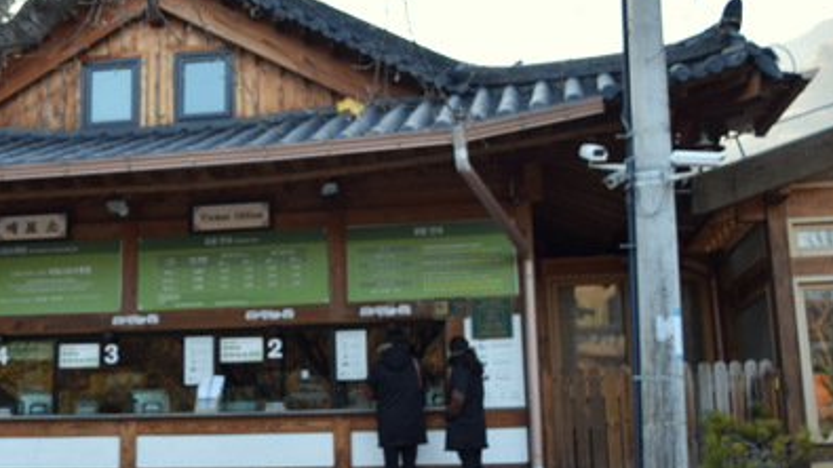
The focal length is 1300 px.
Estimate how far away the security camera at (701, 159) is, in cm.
903.9
